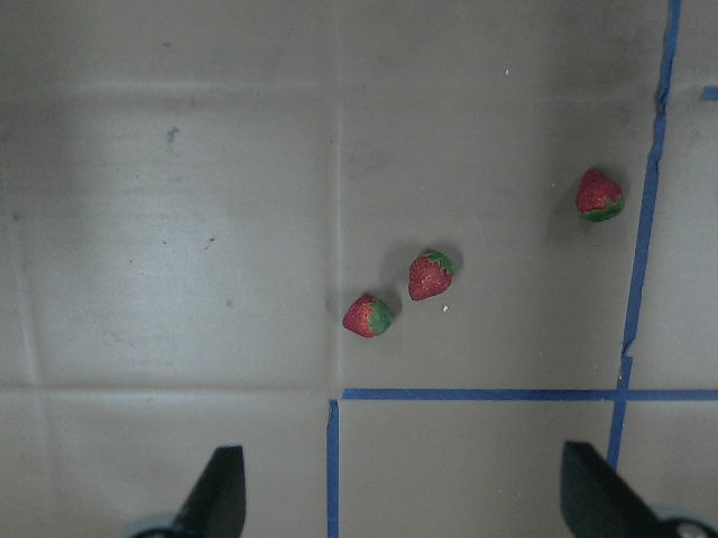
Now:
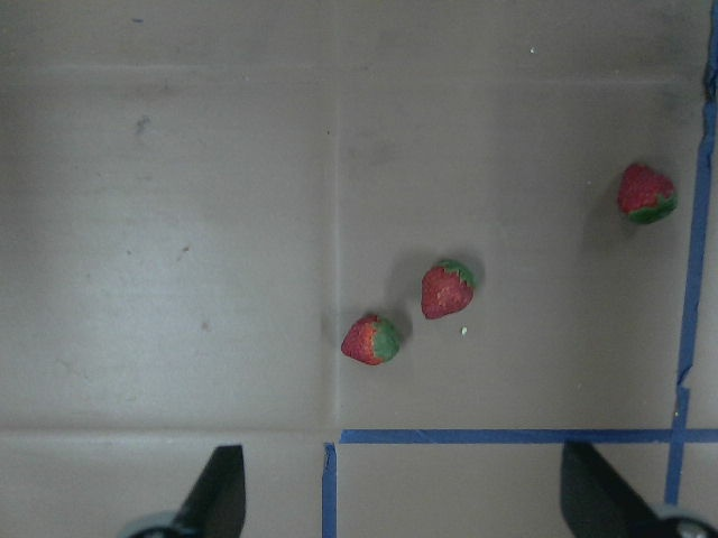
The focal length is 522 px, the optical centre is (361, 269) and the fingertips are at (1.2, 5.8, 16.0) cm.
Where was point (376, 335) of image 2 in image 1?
[371, 313]
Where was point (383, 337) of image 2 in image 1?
[377, 315]
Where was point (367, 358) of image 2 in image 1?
[363, 332]
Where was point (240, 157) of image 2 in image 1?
[256, 162]
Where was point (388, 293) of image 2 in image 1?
[382, 277]
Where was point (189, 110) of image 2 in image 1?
[212, 122]
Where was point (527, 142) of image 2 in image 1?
[501, 150]
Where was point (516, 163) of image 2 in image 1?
[492, 167]
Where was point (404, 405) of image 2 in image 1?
[394, 369]
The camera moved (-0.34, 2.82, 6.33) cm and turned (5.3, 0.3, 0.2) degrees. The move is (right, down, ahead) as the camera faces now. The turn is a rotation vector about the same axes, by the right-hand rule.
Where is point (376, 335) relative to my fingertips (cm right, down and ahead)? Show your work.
Same point in image 1: (371, 313)
Lens distortion: small
Corrected for the turn = (371, 313) rotated by (-5.3, -0.3, -0.2) degrees = (369, 362)
Disparity in y = 362 - 335 = 27 px
Pixels from centre = 362 - 269 = 93 px
Depth = (focal length × move down - pixels from centre × move ahead) / disparity = (522 × 2.82 - 93 × 6.33) / 27 = (1472.04 - 588.69) / 27 = 883.35 / 27 = 32.7 cm
Right of the camera = (x - centre x) × depth / focal length = (376 - 361) × 32.7 / 522 = 0.9 cm
Down from the camera = (y - centre y) × depth / focal length = (335 - 269) × 32.7 / 522 = 4.1 cm
From the fingertips = (right, down, depth) - fingertips = (0.9, 4.1, 32.7) - (1.2, 5.8, 16.0) = (-0.3, -1.7, 16.7) cm
Between the fingers? no
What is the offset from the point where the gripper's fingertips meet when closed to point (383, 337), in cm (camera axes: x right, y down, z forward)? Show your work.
Same point in image 1: (377, 315)
Lens distortion: small
Corrected for the turn = (377, 315) rotated by (-5.3, -0.3, -0.2) degrees = (375, 364)
Disparity in y = 364 - 337 = 27 px
Pixels from centre = 364 - 269 = 95 px
Depth = (focal length × move down - pixels from centre × move ahead) / disparity = (522 × 2.82 - 95 × 6.33) / 27 = (1472.04 - 601.35) / 27 = 870.69 / 27 = 32.2 cm
Right of the camera = (x - centre x) × depth / focal length = (383 - 361) × 32.2 / 522 = 1.4 cm
Down from the camera = (y - centre y) × depth / focal length = (337 - 269) × 32.2 / 522 = 4.2 cm
From the fingertips = (right, down, depth) - fingertips = (1.4, 4.2, 32.2) - (1.2, 5.8, 16.0) = (0.2, -1.6, 16.2) cm
Between the fingers? no
